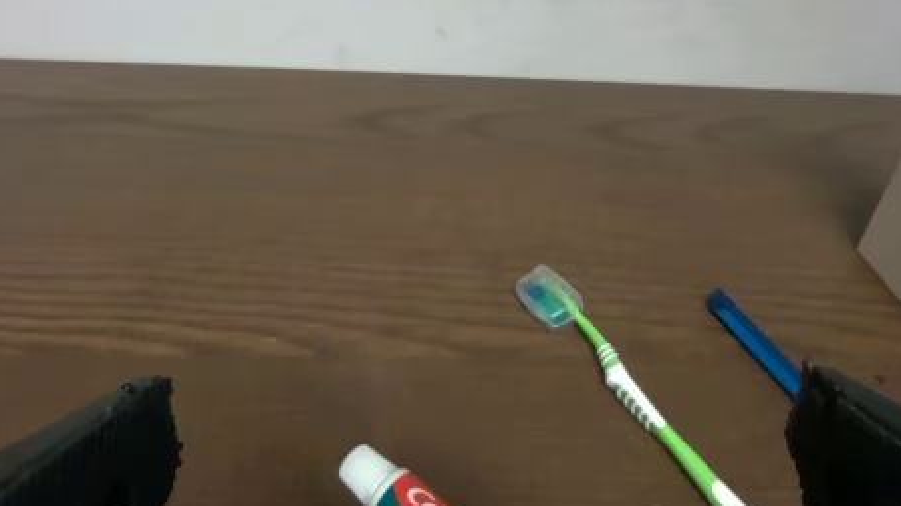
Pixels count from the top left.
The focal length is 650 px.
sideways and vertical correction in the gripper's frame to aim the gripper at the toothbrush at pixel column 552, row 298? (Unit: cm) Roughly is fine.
4 right, 14 down
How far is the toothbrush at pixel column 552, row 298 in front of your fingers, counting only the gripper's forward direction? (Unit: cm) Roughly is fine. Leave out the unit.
21
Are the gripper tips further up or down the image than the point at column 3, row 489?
up
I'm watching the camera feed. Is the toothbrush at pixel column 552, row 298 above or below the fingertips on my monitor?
above
